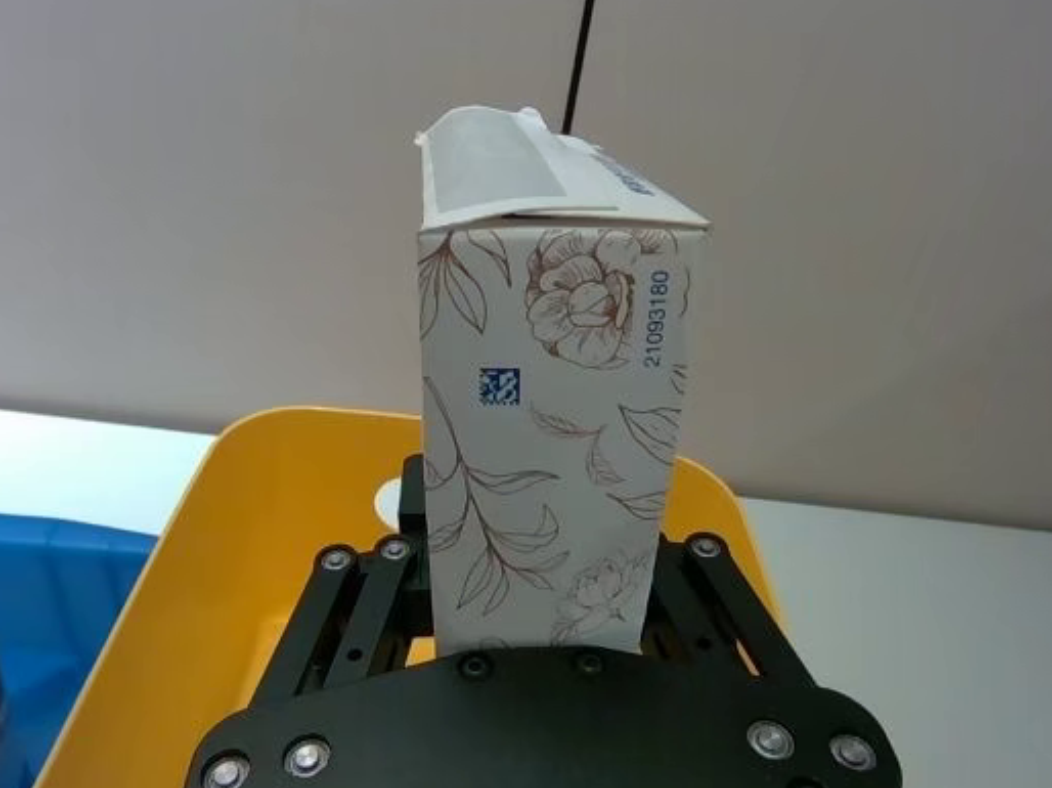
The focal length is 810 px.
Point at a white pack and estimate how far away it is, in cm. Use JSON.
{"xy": [551, 416], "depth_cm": 10.6}
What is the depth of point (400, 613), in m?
0.143
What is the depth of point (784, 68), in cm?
36.3
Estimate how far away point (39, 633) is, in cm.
33.3
